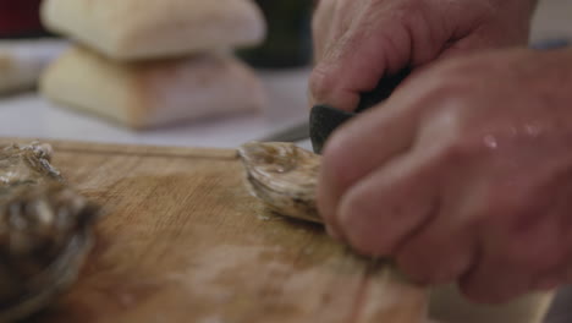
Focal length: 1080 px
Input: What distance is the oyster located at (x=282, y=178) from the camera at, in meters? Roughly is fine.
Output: 0.40 m.
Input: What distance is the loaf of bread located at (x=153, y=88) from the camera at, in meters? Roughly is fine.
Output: 0.62 m.
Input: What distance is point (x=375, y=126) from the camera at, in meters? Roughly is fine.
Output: 0.35 m.
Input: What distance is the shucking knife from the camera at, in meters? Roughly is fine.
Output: 0.40 m.
